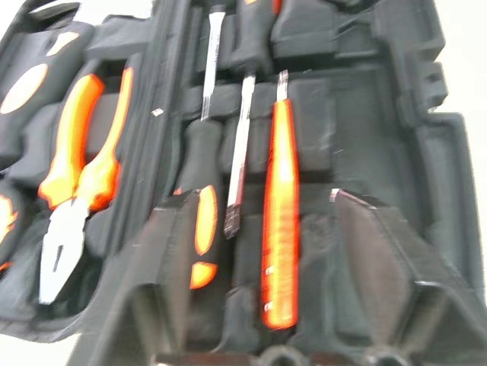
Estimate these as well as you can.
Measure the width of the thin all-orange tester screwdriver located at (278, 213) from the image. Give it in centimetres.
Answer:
Maybe 1.6cm.
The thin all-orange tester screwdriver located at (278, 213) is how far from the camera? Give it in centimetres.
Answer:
It's 12.9cm away.
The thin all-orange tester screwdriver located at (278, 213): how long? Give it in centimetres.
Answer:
My estimate is 10.6cm.
